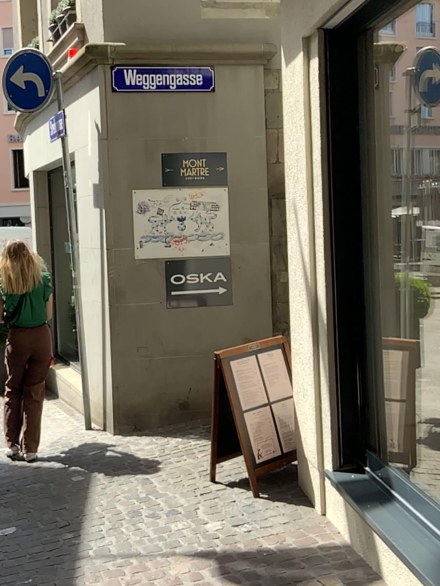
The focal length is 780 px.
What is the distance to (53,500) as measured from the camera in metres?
4.71

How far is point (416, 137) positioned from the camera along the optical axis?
12.7ft

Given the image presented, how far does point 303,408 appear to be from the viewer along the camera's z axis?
14.1 feet

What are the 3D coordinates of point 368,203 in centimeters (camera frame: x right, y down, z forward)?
(75, -45, 395)

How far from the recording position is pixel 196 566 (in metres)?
3.59

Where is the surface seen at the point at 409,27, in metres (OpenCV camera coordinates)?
(0.94, -1.32, 3.84)

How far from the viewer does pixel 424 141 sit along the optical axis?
388 cm

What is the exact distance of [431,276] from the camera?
3.95m

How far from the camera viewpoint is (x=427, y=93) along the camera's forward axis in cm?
386

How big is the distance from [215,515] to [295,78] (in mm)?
2382

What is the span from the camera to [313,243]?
4.05 meters

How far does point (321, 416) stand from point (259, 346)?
858mm

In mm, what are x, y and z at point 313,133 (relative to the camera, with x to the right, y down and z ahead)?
(481, -815, 3977)

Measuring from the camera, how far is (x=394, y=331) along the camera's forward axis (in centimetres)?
398
